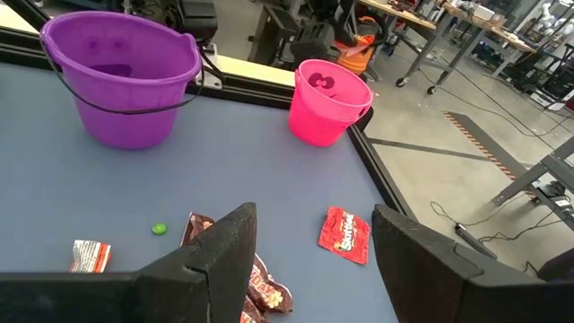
Query: In the photo, does the dark brown candy at 270,294 appear to the left of the hand? Format: JSON
Result: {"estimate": true}
Query: distance camera the dark brown candy at 270,294
In centimetres, please. Format: JSON
Result: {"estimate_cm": 30.9}
Query: Please estimate how far the red candy wrapper at 343,238 lies ahead of the gripper tips along its pointing axis. In centimetres, please. Format: JSON
Result: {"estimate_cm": 25.8}
Query: sideways offset the red candy wrapper at 343,238 vs gripper
In centimetres, please. Format: JSON Positive means left.
Result: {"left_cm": -6.8}
Query: how much up/down does the arm need to go, in the gripper frame, to face the dark brown candy at 270,294 straight on
In centimetres, please. Format: JSON Count down as positive.
Result: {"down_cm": 18.4}
